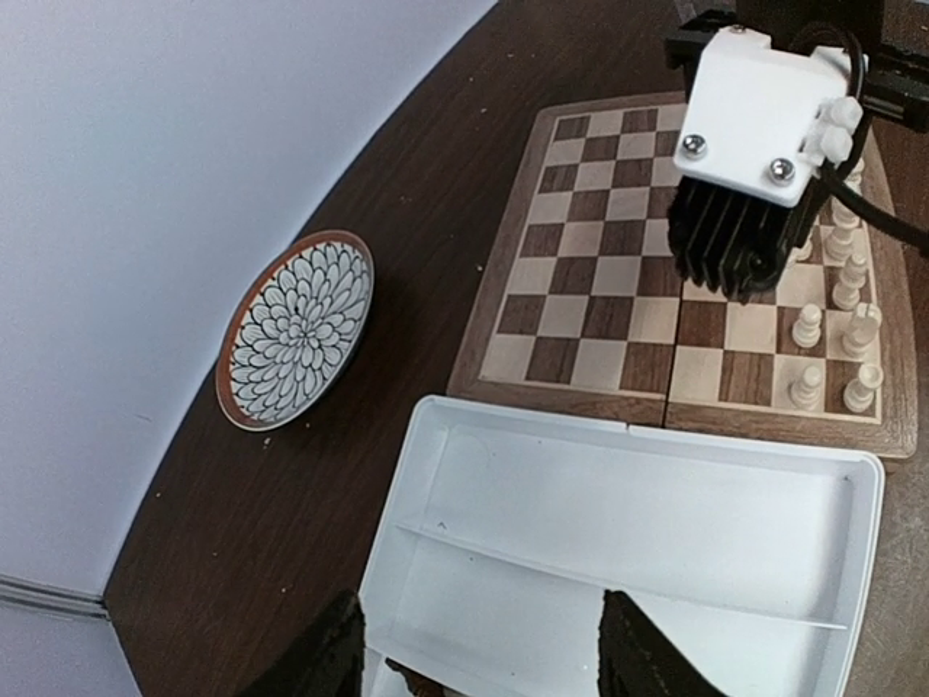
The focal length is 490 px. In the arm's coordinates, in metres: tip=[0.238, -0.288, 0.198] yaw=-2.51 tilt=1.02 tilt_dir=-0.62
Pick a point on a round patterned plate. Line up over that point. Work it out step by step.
Round patterned plate: pixel (298, 320)
Where the gripper would land: (632, 609)
Gap right in the picture ≈ -0.287 m
Gap up in the picture ≈ 0.265 m
Picture right, in the arm's axes = (cos(yaw), sin(yaw)) = (cos(-2.51), sin(-2.51)) = (-0.807, -0.590)
Picture up, in the arm's axes = (-sin(yaw), cos(yaw)) = (0.590, -0.807)
Move = gap right × picture right + gap up × picture up = -0.287 × (-0.807, -0.590) + 0.265 × (0.590, -0.807) = (0.388, -0.045) m
Target = tip + move = (0.238, -0.288) + (0.388, -0.045) = (0.626, -0.333) m
Length of the move = √(0.388² + (-0.045)²) = 0.391 m
Lined up already (within 0.02 m)? 0.391 ≥ 0.02, so no
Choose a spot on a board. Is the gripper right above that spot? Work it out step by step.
Board: pixel (588, 327)
Where the gripper would land: (632, 609)
Gap right in the picture ≈ -0.005 m
Gap up in the picture ≈ 0.165 m
Picture right, in the arm's axes = (cos(yaw), sin(yaw)) = (cos(-2.51), sin(-2.51)) = (-0.807, -0.590)
Picture up, in the arm's axes = (-sin(yaw), cos(yaw)) = (0.590, -0.807)
Move = gap right × picture right + gap up × picture up = -0.005 × (-0.807, -0.590) + 0.165 × (0.590, -0.807) = (0.101, -0.130) m
Target = tip + move = (0.238, -0.288) + (0.101, -0.130) = (0.339, -0.418) m
Length of the move = √(0.101² + (-0.130)²) = 0.165 m
Lined up (within 0.02 m)? 0.165 ≥ 0.02, so no
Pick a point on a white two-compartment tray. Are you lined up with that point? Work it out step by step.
White two-compartment tray: pixel (520, 511)
Where the gripper would land: (632, 609)
Gap right in the picture ≈ -0.064 m
Gap up in the picture ≈ 0.064 m
Picture right, in the arm's axes = (cos(yaw), sin(yaw)) = (cos(-2.51), sin(-2.51)) = (-0.807, -0.590)
Picture up, in the arm's axes = (-sin(yaw), cos(yaw)) = (0.590, -0.807)
Move = gap right × picture right + gap up × picture up = -0.064 × (-0.807, -0.590) + 0.064 × (0.590, -0.807) = (0.089, -0.014) m
Target = tip + move = (0.238, -0.288) + (0.089, -0.014) = (0.327, -0.302) m
Length of the move = √(0.089² + (-0.014)²) = 0.090 m
Lined up (within 0.02 m)? 0.090 ≥ 0.02, so no
